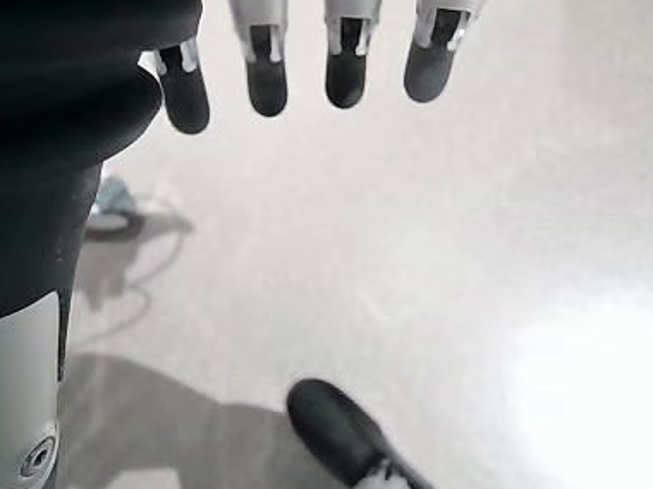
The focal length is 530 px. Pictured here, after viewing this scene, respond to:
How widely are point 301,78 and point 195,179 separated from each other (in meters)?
0.190

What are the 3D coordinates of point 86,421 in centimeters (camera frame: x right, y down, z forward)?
(-28.0, 20.4, 63.4)

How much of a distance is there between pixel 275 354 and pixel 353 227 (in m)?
0.169

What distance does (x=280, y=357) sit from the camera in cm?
61.2

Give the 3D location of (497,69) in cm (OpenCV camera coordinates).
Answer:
(20.7, -21.2, 62.8)

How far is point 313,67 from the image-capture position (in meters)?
0.663

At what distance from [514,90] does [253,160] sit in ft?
1.076

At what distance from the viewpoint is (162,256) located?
0.650m

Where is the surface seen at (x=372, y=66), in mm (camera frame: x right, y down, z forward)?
(58, -226, 652)

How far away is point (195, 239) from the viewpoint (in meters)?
0.647

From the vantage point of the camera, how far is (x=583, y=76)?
61.1cm

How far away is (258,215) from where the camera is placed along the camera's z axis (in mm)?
641

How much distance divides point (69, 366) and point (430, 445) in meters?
0.426

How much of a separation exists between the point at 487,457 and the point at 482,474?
17 mm

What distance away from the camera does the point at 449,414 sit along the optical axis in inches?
22.71

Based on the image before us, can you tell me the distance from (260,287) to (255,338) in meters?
0.058

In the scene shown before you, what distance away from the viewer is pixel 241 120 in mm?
664

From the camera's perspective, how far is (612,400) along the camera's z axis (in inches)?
21.89
